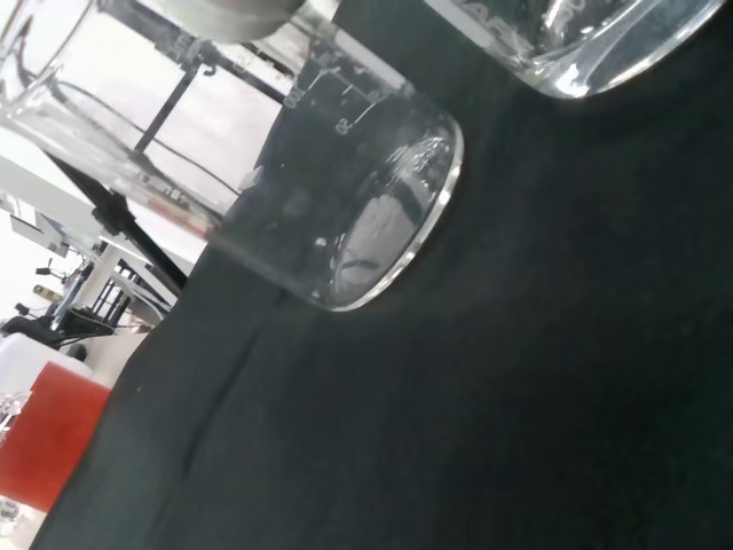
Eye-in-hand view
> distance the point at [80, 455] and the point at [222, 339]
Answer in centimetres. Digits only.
18.2
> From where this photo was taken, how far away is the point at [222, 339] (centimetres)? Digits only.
29.1
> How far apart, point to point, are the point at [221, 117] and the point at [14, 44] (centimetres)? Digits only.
4.2
